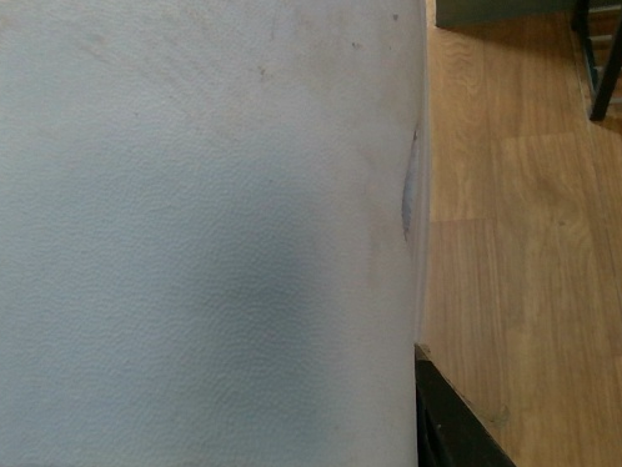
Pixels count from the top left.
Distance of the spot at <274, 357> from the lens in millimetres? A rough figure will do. 62 mm
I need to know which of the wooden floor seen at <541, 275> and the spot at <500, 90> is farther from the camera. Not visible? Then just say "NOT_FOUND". the spot at <500, 90>
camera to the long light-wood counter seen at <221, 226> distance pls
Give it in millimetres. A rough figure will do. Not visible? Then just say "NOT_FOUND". NOT_FOUND
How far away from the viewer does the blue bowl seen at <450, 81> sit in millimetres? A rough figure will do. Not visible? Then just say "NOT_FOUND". NOT_FOUND
